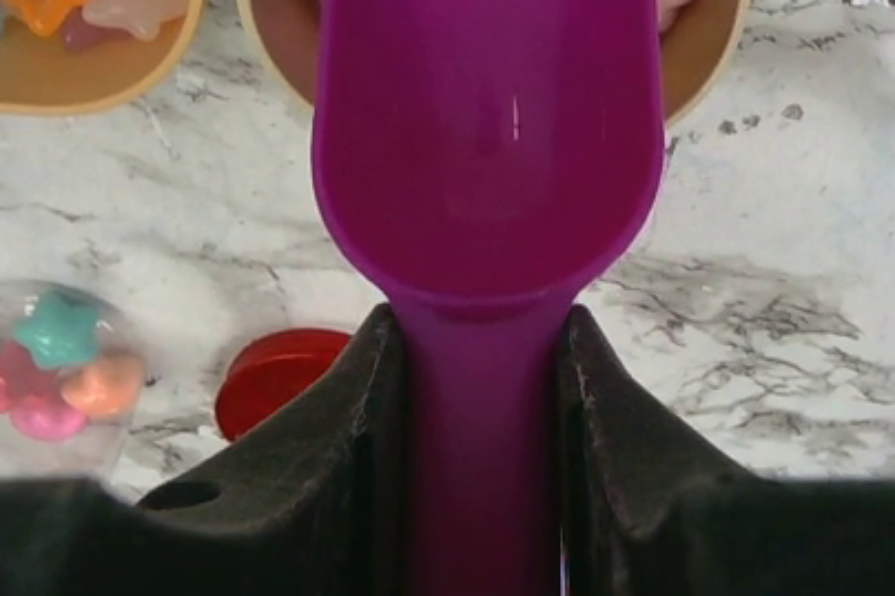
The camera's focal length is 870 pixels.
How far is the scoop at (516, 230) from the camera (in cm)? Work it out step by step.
Real size ~ 4.9 cm
Edges: (328, 230), (639, 230)
Size in pixels = 639 - 328 = 311 px
Distance from the camera = focal length * real size / size in pixels = 870 * 4.9 / 311 = 13.7 cm
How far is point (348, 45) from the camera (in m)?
0.15
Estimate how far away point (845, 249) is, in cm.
27.9
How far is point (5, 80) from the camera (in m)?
0.19
